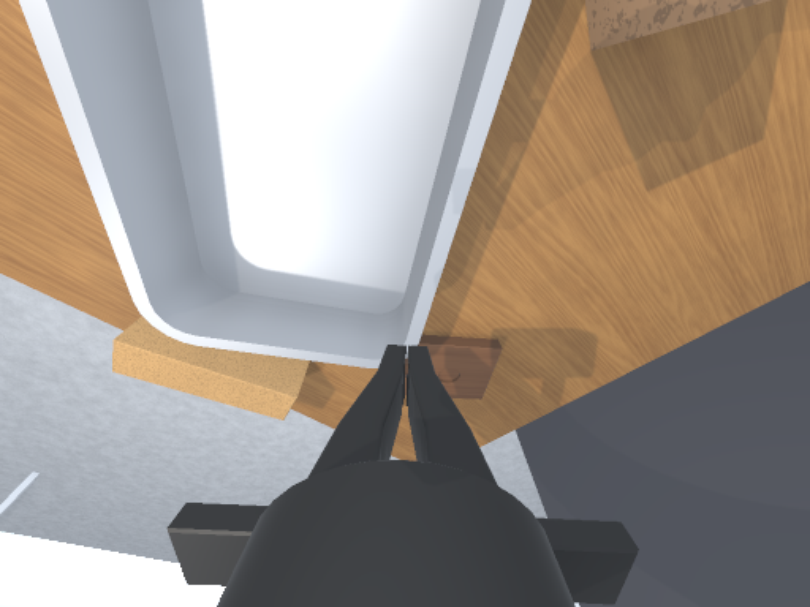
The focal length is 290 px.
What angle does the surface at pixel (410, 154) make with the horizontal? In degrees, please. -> 0
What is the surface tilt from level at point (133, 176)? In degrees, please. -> 90
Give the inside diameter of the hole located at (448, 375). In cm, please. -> 2.1
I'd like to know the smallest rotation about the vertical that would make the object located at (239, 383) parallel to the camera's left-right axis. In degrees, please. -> 31
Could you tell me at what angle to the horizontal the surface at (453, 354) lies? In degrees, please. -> 1
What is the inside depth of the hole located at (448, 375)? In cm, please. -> 0.3
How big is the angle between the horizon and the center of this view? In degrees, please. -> 55
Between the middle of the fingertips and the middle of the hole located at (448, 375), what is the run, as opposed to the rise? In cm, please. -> 11.4
